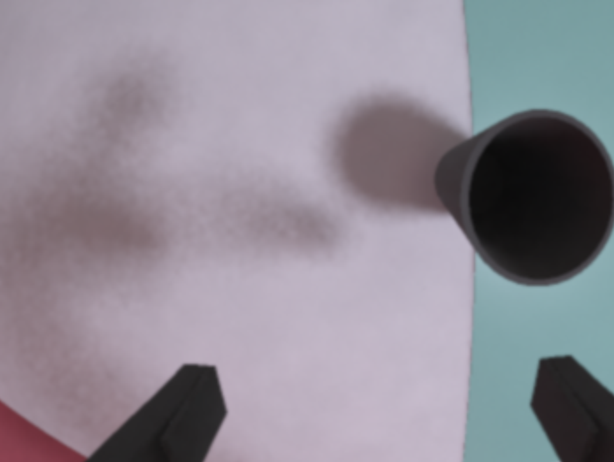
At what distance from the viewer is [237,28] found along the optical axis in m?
0.244

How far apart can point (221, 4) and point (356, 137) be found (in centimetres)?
14.1

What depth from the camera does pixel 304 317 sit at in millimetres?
276

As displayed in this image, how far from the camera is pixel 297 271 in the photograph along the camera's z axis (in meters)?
0.270

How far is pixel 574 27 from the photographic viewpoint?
0.204 m

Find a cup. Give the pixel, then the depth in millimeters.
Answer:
(532, 195), 192 millimeters

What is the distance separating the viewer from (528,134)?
0.517 ft

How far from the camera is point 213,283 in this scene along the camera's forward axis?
0.921 feet

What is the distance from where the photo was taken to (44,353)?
32.6 cm

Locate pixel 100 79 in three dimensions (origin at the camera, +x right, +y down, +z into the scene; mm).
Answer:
(-166, -123, 264)

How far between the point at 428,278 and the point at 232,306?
0.478 feet

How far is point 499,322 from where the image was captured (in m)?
0.253

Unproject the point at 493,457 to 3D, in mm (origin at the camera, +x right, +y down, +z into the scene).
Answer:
(166, 205, 276)
